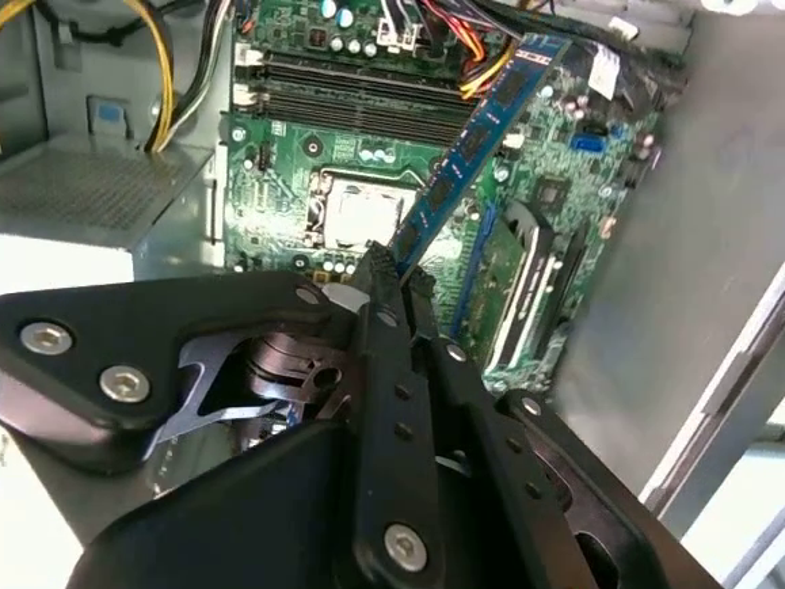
1. How far away from the viewer does the green motherboard sit in centimeters? Roughly is fine. Write numbers in words.
Thirty-one centimetres.
2. What would the dark bluish ram at pixel (538,53) measure tip to tip in centimeters? Roughly is fine. Write numbers in words.
Seven centimetres.
3. Between the dark bluish ram at pixel (538,53) and the green motherboard at pixel (338,141), how far is it in centimeters? Roughly is fine. Write numbers in words.
Eighteen centimetres.
